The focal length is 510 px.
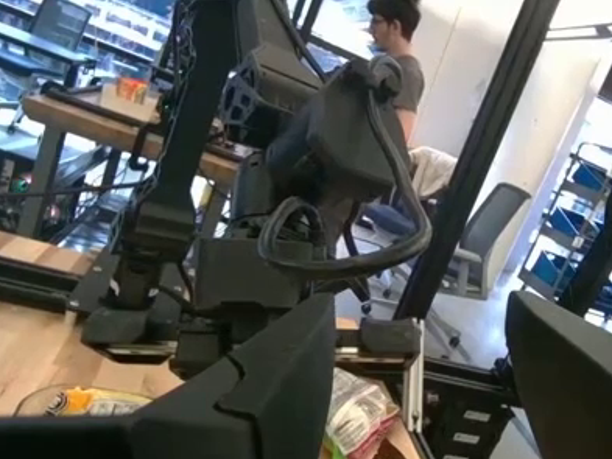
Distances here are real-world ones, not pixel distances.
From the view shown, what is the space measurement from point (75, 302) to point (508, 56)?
0.620 meters

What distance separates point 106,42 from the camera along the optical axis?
4.002 meters

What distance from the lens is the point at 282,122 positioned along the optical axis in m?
0.347

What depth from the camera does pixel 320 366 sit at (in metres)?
0.087

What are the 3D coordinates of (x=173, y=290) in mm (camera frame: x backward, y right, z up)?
(-671, -164, -77)

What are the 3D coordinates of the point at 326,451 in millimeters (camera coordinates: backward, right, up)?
(-544, 23, -240)

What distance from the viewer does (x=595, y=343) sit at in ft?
0.239

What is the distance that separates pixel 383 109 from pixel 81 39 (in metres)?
4.272

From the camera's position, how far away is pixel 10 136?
4069 mm

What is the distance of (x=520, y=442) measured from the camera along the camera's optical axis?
2485mm

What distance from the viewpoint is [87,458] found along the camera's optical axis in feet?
0.124

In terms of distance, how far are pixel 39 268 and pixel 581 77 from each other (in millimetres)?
4444

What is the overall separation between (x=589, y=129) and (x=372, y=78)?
4928 mm

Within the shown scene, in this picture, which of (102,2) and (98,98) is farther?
(102,2)

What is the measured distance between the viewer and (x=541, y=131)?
13.393 feet

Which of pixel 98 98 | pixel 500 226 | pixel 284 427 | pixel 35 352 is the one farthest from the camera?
pixel 500 226

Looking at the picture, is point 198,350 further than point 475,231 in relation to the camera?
No

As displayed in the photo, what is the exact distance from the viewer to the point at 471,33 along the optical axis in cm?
419.3

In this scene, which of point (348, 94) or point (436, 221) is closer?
point (348, 94)

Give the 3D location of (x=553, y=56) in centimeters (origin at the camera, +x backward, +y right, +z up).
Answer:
(-398.8, 208.7, 146.6)

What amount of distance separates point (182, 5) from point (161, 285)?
328 millimetres

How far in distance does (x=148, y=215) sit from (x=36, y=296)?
0.172 meters

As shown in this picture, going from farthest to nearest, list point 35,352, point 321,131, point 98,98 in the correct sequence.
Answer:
point 98,98
point 35,352
point 321,131
